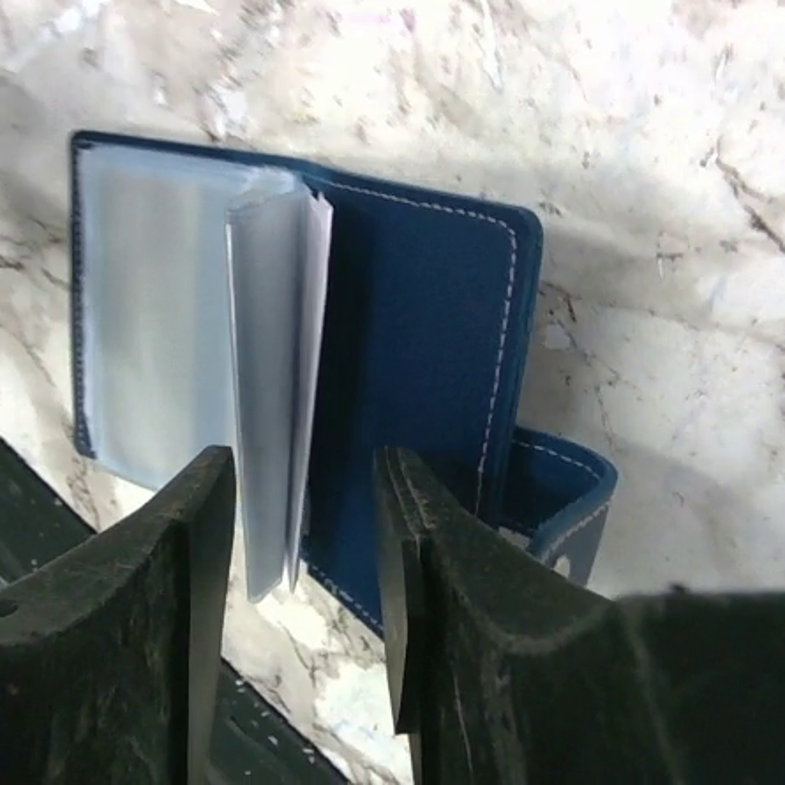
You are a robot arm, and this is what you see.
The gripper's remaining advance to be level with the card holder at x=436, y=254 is 2.9 cm.
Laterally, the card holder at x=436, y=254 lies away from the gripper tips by 2.5 cm right.
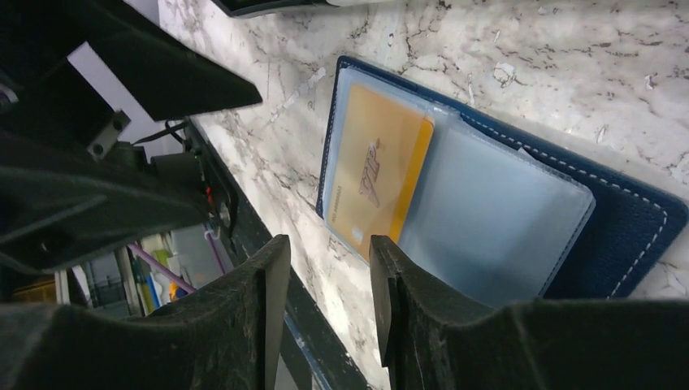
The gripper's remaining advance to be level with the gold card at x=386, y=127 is 4.6 cm.
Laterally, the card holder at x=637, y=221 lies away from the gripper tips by 8.7 cm right.
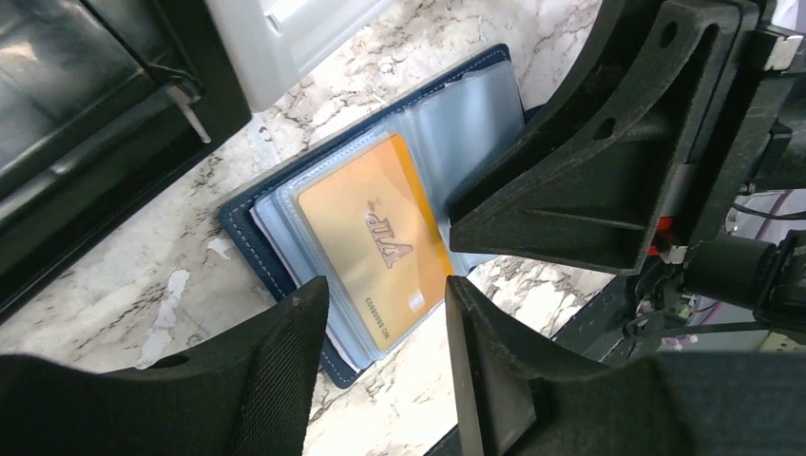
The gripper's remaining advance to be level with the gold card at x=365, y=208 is 3.9 cm.
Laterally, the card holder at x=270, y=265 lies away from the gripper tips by 4.6 cm left.
